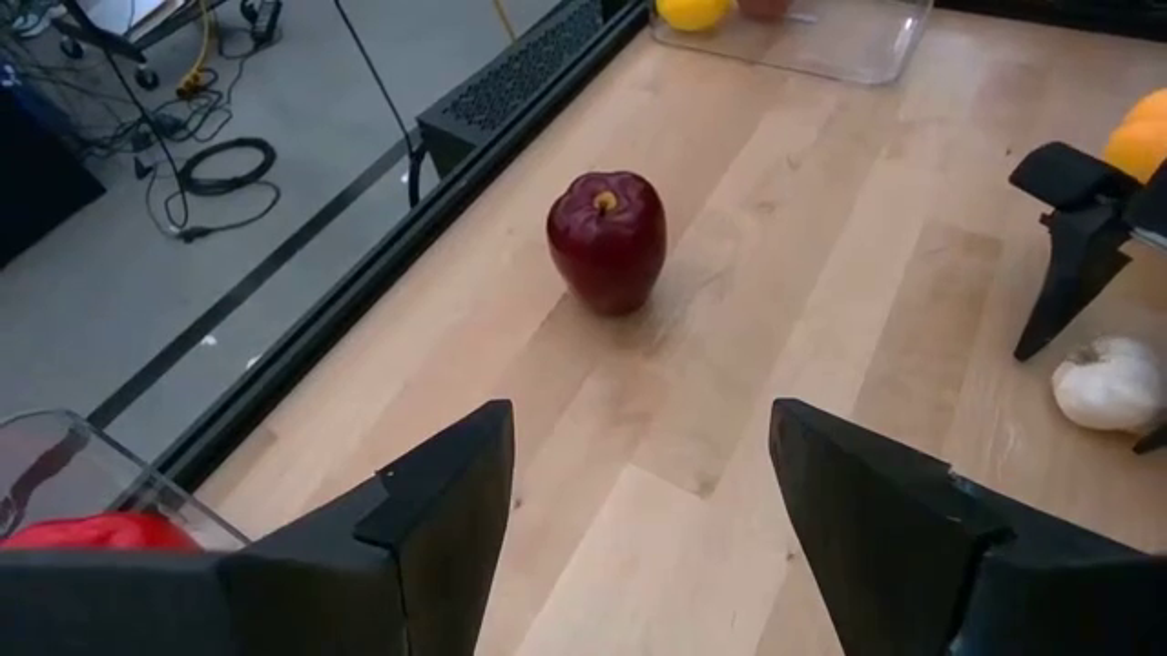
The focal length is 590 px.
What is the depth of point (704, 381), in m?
0.34
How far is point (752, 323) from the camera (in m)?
0.36
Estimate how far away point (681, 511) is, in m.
0.30
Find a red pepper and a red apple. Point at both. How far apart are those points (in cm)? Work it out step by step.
Red pepper: at (112, 529), depth ≈ 24.4 cm
Red apple: at (606, 219), depth ≈ 32.1 cm
Offset in the image plane ≈ 25.3 cm
Depth offset = 32.1 − 24.4 = 7.7 cm
Straight-line distance = √(offset in the image plane² + depth offset²) = √(25.3² + 7.7²) = 26.4 cm
